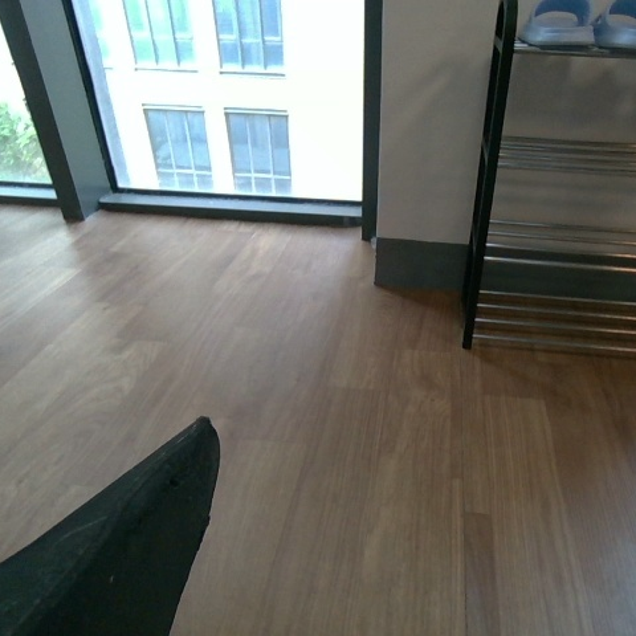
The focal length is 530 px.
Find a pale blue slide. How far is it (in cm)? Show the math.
Pixel: (559, 23)
Edge pixels: (525, 23), (590, 23)
Apparent span = 590 - 525 = 65 px
Actual span ≈ 9.4 cm
Depth = focal length × actual span / apparent span = 530 × 9.4 / 65 = 76.6 cm
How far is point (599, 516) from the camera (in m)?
0.71
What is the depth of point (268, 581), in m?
0.65
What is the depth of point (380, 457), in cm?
80.0
